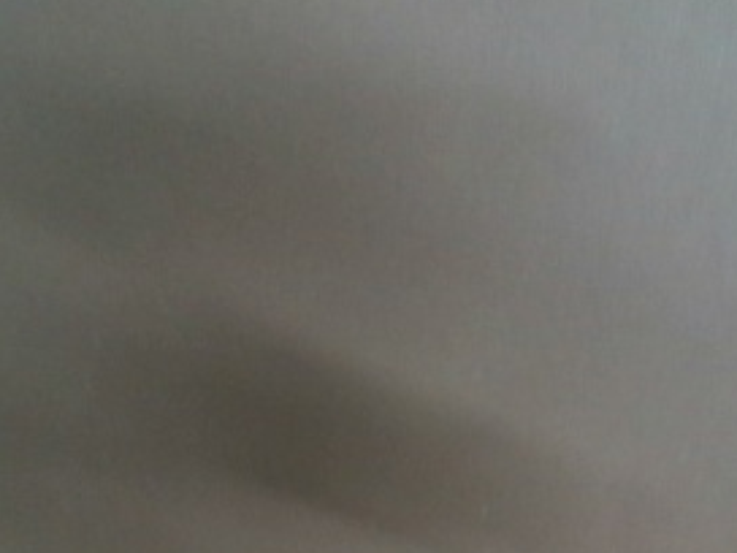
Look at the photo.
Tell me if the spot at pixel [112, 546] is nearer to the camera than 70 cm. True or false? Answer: True
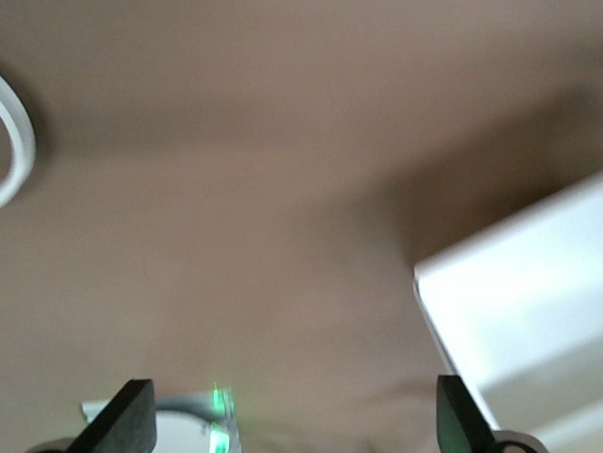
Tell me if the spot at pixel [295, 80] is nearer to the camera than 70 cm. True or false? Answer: True
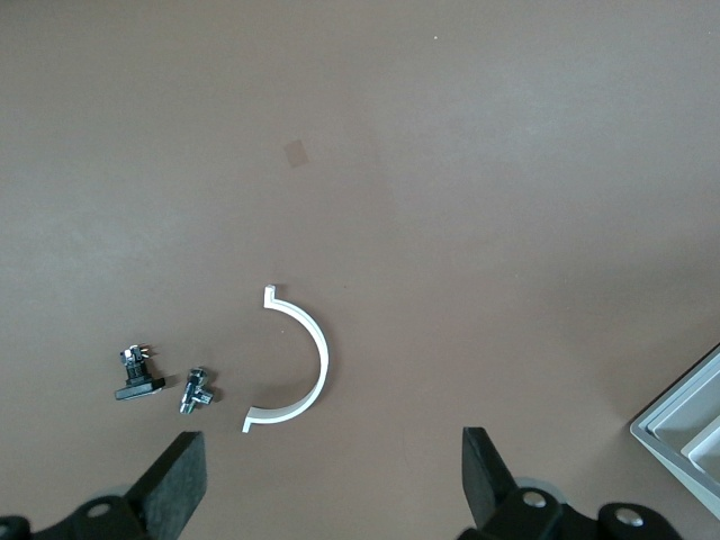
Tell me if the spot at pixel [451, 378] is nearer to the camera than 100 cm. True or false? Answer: True
